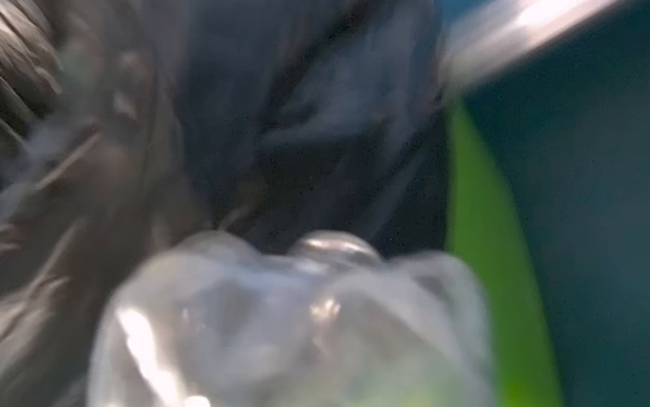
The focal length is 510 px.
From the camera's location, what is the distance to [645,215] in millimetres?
414

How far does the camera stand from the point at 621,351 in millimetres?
378

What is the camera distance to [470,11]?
0.492m

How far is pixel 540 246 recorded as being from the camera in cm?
44.4

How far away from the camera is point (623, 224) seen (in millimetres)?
418

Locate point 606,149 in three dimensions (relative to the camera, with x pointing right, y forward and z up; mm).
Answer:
(225, 453, 37)

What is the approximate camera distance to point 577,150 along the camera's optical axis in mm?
466

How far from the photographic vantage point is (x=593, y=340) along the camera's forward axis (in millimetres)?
391

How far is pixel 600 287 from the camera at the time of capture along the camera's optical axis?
406 millimetres

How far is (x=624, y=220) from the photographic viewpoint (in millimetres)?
419
